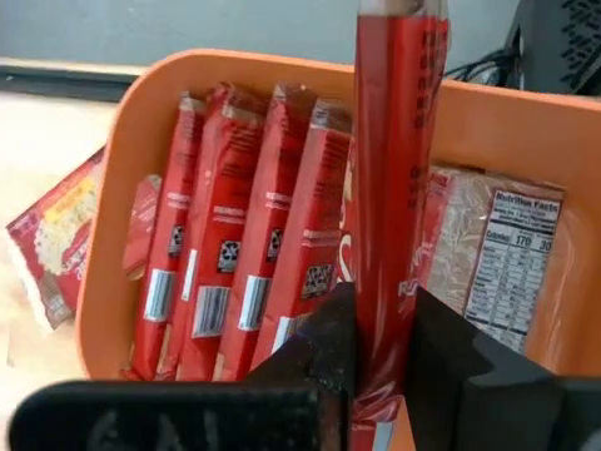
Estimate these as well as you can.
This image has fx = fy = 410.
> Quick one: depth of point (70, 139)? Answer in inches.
The camera is 14.5 in from point (70, 139).
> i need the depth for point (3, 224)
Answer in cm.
Roughly 39.7 cm from the viewpoint.
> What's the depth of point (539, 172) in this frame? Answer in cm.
22.0 cm.
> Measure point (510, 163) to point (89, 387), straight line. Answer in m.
Approximately 0.234 m.
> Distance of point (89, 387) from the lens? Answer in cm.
It's roughly 3.6 cm from the lens.
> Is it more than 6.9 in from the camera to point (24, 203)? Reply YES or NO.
YES
